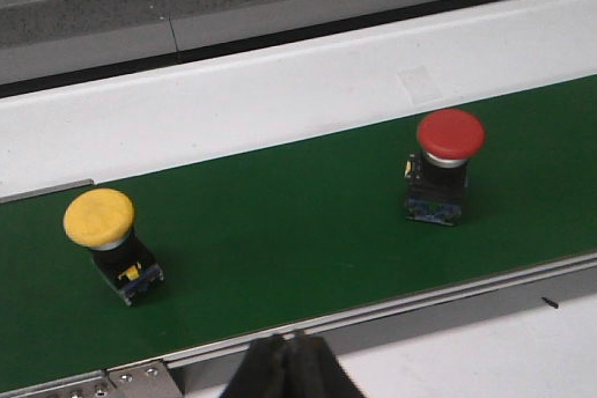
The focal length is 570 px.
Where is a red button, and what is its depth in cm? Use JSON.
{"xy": [451, 134], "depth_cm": 34.5}
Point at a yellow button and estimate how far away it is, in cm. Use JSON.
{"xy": [98, 218], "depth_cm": 31.3}
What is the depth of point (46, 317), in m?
0.362
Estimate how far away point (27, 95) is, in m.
0.579
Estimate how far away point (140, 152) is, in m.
0.529
